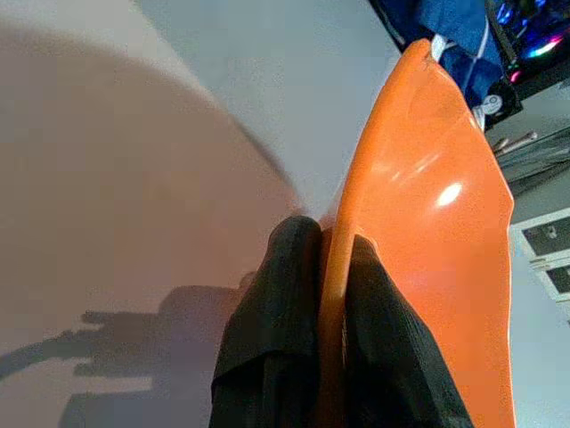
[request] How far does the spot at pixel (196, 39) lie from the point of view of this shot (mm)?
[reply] 203 millimeters
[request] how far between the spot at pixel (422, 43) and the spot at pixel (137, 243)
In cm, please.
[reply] 11.6 centimeters
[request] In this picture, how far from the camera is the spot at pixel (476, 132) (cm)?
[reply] 15.7 centimeters
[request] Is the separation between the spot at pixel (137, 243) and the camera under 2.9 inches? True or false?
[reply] False
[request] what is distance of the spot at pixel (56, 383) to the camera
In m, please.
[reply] 0.102 meters
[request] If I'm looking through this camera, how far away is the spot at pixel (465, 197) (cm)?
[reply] 18.4 centimeters
